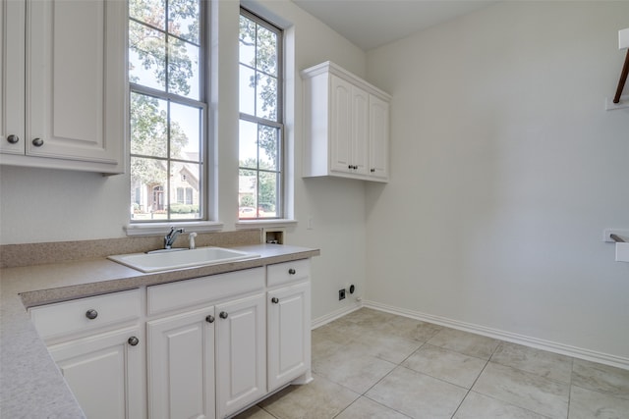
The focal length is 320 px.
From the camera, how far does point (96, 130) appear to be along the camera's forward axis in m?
1.46

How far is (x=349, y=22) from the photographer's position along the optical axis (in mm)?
3117

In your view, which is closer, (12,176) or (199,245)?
(12,176)

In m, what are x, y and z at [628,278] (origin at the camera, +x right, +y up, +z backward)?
(2.25, -0.49, -2.33)

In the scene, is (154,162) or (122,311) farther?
(154,162)

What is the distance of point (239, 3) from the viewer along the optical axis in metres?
2.43

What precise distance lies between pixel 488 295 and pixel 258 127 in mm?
2518

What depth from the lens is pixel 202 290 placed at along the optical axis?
1.52 m

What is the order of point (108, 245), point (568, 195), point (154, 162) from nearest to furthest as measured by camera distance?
point (108, 245)
point (154, 162)
point (568, 195)

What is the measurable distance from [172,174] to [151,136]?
0.26 m

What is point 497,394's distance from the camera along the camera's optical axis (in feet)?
6.54

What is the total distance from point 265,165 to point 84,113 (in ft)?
4.84

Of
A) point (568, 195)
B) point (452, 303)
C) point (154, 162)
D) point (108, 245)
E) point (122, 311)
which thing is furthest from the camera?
point (452, 303)

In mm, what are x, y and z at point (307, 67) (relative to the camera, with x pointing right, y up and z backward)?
(-67, 1305, -2969)

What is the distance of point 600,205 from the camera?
94.8 inches

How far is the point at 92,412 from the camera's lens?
3.92 feet

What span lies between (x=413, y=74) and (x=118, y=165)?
9.54ft

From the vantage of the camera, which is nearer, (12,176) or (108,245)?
(12,176)

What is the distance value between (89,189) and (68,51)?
2.18ft

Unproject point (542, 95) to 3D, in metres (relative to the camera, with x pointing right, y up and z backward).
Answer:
(1.85, 0.93, -2.63)

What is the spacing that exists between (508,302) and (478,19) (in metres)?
2.55

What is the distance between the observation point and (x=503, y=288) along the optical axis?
2.84m

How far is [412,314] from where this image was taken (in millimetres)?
3350
